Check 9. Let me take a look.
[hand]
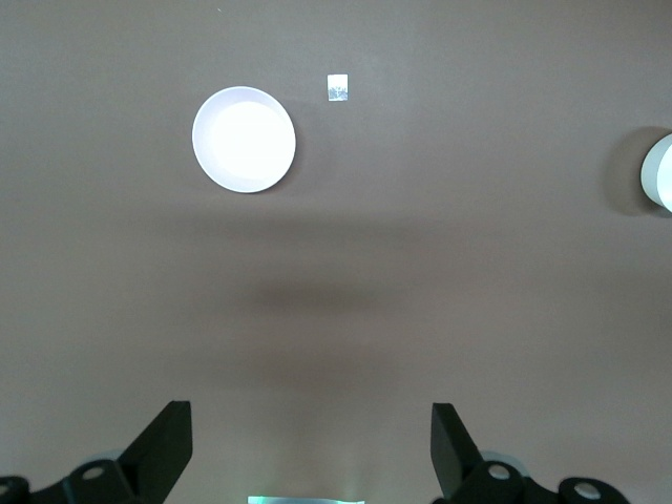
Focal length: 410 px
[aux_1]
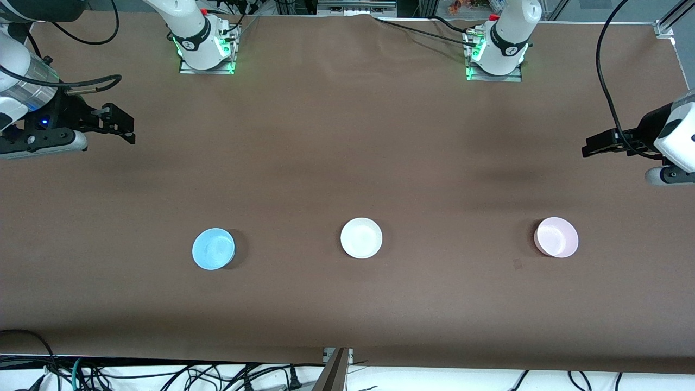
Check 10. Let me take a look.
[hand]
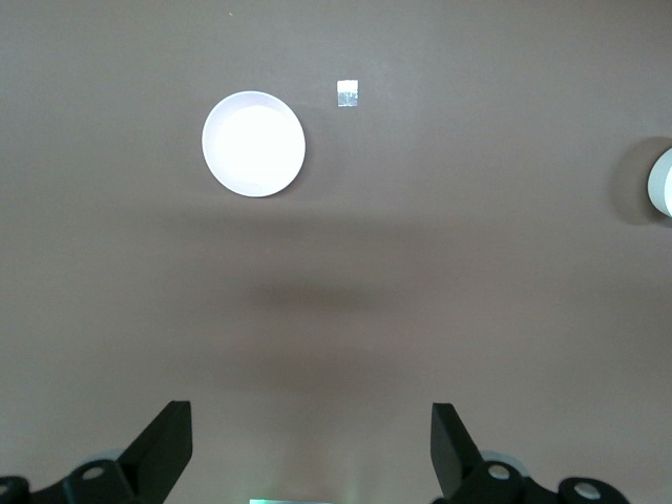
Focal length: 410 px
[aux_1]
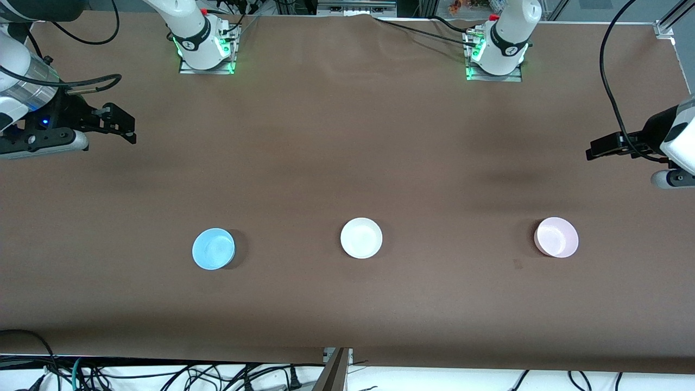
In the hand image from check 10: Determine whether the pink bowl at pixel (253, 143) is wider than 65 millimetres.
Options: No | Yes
Yes

